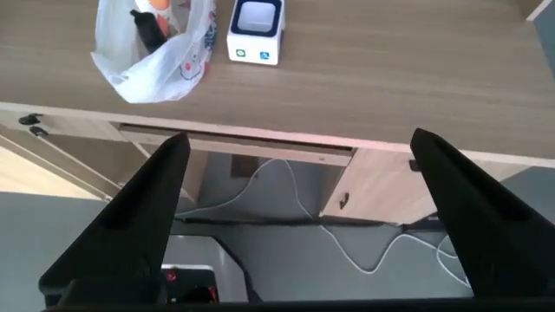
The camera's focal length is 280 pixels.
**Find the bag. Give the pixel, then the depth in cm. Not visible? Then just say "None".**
(178,70), 47.9 cm

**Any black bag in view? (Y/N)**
N

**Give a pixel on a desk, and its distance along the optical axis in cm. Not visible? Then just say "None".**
(347,100), 48.5 cm

